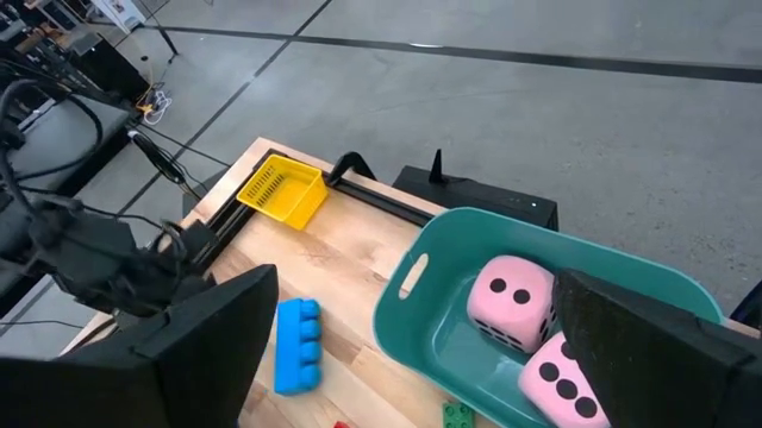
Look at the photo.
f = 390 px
[request] How long would the blue block be if I held it up to a ruler, in inches? Round it. Write numbers in words.
[reply] Five inches.
[request] Which is closer to the camera if you compare the blue block and the yellow tray?
[reply] The blue block.
[request] How much distance separates the camera from the pink die at <512, 313>, in inches? Round it. Write numbers in words.
[reply] Sixteen inches.
[request] Does the blue block fit in 2 inches of space side to side? Write 1 for yes and 0 for no.
[reply] 0
